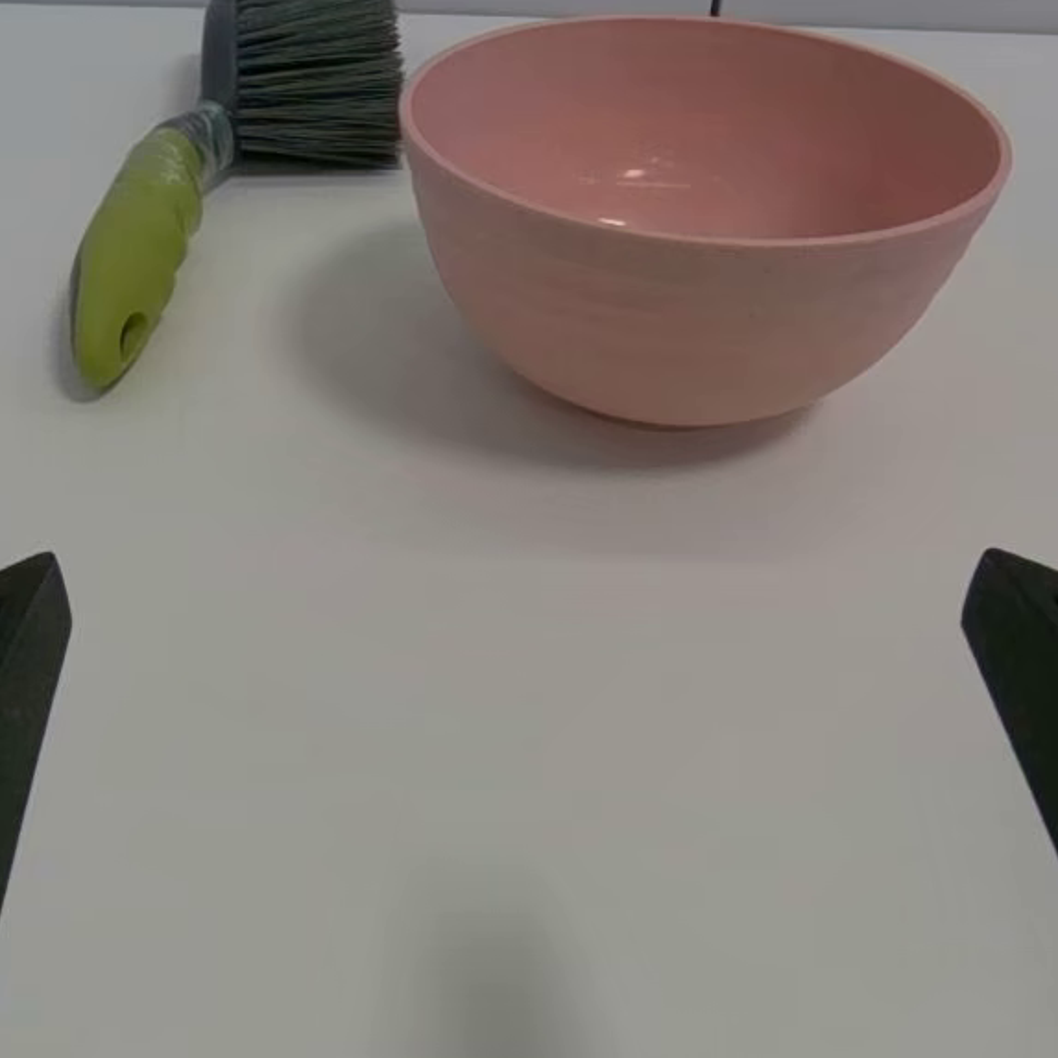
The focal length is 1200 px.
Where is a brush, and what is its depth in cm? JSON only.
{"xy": [298, 108], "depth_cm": 42.2}
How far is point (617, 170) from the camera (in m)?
0.361
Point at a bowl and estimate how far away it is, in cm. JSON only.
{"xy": [708, 181], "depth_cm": 36.1}
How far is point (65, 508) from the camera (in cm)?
29.4
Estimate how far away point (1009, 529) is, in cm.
29.3
